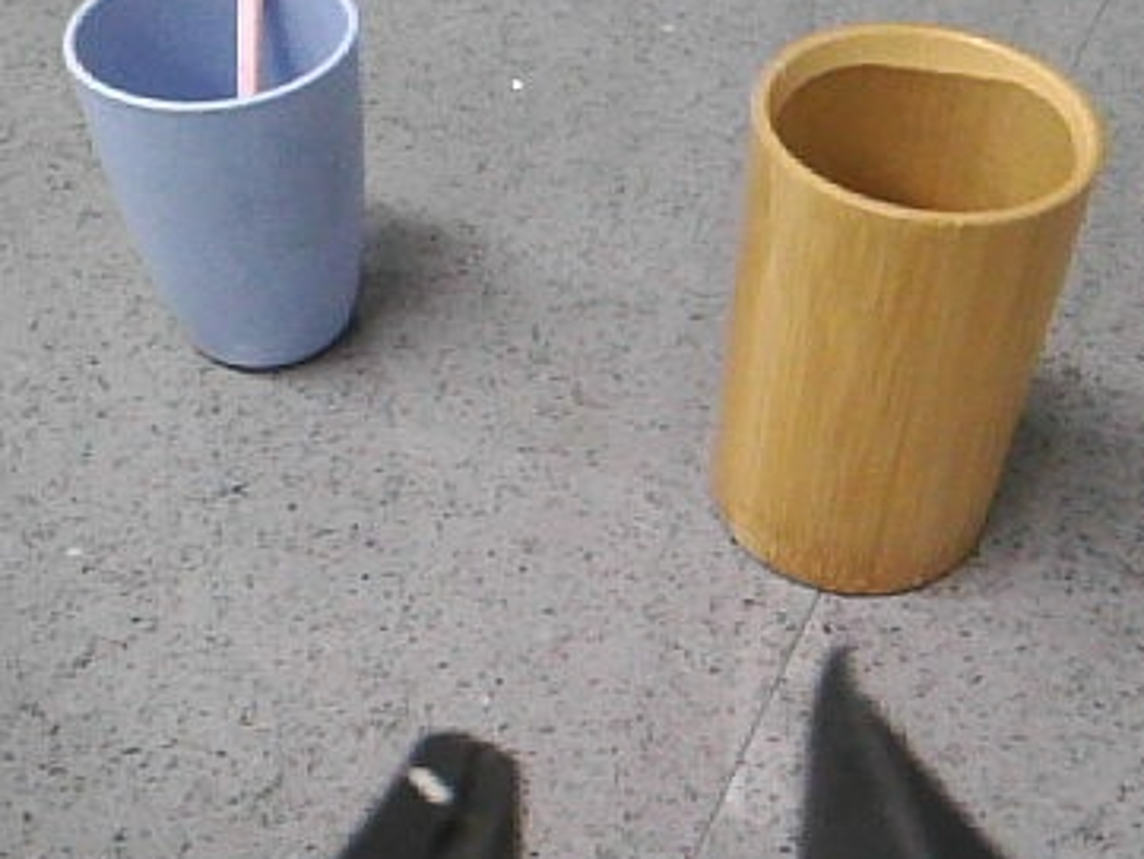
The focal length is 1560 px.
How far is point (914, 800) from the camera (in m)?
0.097
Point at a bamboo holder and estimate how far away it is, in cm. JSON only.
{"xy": [926, 160], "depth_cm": 41.1}
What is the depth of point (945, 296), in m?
0.350
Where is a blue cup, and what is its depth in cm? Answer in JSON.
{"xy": [242, 191], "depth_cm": 42.3}
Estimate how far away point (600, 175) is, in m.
0.564
